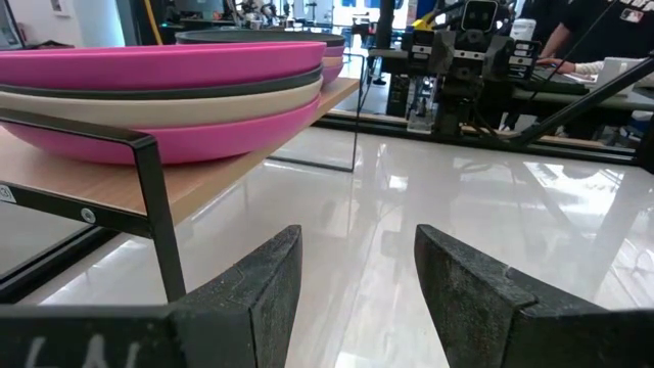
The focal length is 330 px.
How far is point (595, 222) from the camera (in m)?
0.438
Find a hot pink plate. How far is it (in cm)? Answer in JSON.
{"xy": [196, 143], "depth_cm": 16.7}
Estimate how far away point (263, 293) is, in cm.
6.5
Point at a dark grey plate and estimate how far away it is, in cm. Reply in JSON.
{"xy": [215, 36], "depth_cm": 37.6}
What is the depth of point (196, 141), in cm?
16.6
